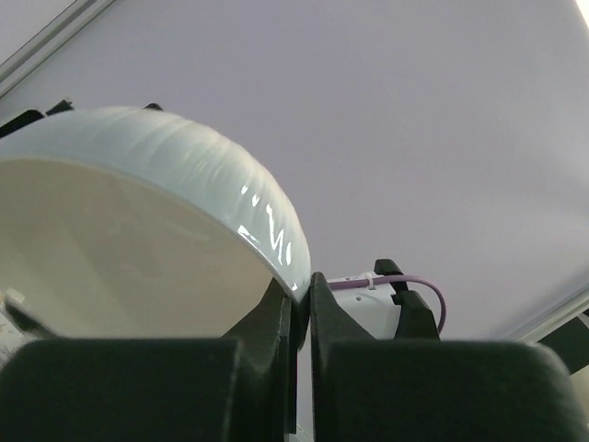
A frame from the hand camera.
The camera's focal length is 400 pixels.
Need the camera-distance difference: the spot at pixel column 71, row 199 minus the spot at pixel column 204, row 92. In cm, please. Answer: Around -57.0 cm
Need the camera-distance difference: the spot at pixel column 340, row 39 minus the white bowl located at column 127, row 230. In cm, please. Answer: Around 54.1 cm
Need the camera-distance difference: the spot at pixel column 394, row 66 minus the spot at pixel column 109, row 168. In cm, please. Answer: Around 62.4 cm
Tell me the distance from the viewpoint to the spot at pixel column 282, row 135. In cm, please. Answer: Around 75.3 cm
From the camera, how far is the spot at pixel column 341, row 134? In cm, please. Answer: Around 75.7 cm
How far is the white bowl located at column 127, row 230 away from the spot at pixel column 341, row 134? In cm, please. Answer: Around 63.1 cm
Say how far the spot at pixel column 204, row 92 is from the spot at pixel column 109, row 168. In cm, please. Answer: Around 67.0 cm
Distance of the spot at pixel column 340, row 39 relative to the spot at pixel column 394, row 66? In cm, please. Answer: Around 11.1 cm
